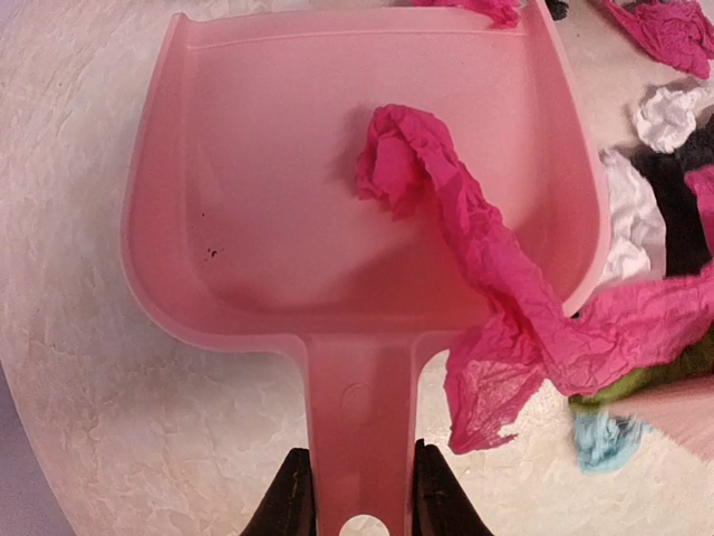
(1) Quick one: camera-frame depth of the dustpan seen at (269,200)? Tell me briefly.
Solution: Maybe 12.6 centimetres.
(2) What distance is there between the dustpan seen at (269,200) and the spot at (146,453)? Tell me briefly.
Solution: I'd say 20.7 centimetres.
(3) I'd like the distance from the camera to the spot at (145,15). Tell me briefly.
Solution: The depth is 21.0 centimetres.
